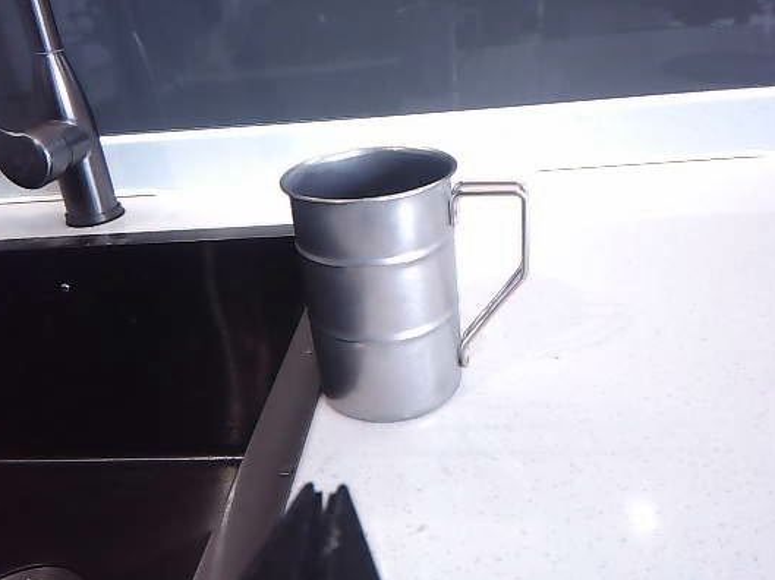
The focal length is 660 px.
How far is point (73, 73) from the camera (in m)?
0.550
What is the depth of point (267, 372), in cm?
51.5
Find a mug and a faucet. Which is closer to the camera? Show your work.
Mug: pixel (374, 211), depth: about 23.3 cm
Faucet: pixel (62, 150), depth: about 51.7 cm
Depths: 23.3 < 51.7
Answer: mug
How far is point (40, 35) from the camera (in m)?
0.525
